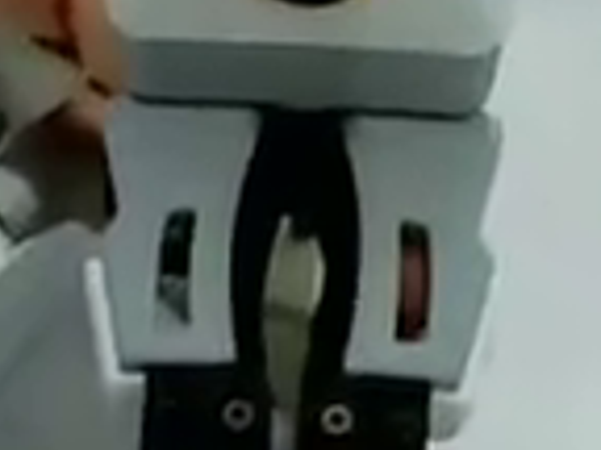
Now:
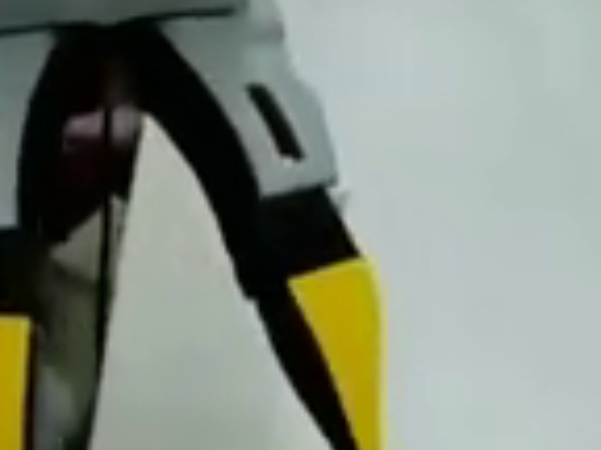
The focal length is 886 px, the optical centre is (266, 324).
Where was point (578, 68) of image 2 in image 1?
out of view
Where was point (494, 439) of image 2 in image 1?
out of view
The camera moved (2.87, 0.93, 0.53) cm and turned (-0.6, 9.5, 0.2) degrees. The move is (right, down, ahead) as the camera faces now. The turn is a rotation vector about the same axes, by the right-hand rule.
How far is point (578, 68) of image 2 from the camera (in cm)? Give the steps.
Match in image 1: out of view, so can't triangulate
Depth ≈ 54.1 cm
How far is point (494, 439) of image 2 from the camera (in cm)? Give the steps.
Match in image 1: out of view, so can't triangulate
Depth ≈ 36.3 cm
